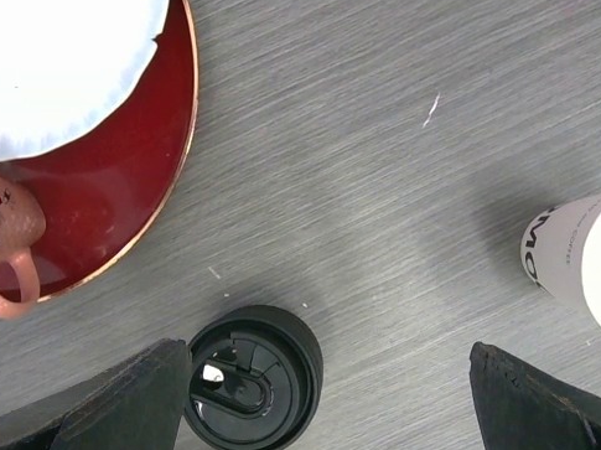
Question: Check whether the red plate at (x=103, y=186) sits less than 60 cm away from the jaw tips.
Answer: Yes

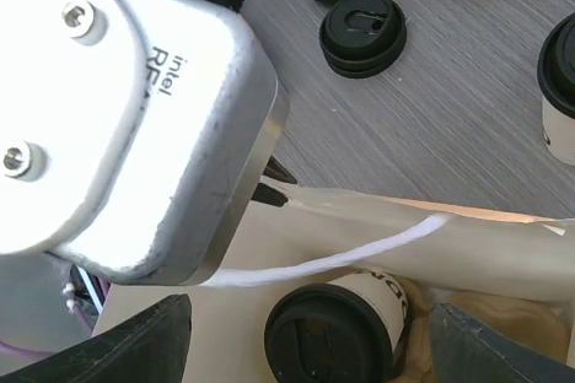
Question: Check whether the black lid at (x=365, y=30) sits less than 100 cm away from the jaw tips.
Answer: Yes

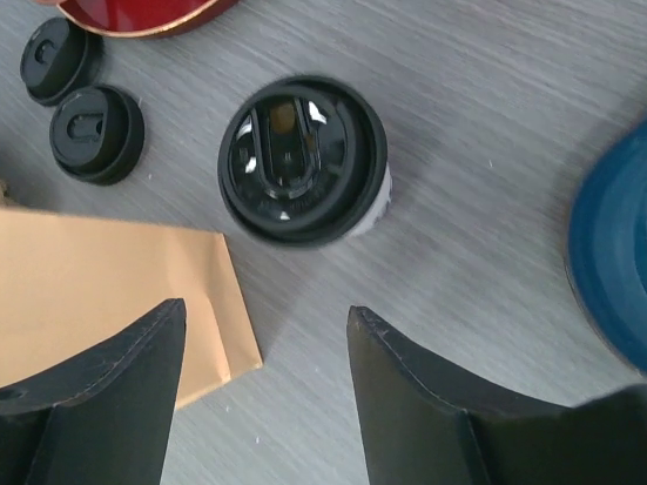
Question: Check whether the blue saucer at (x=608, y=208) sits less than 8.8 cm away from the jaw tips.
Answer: No

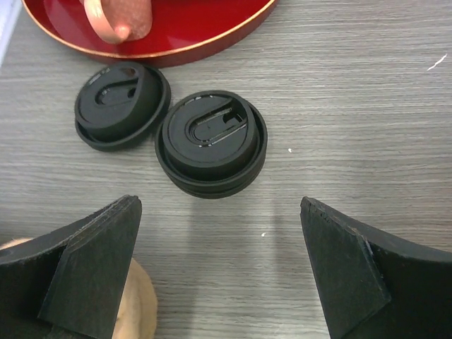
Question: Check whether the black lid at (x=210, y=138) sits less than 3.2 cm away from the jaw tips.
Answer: No

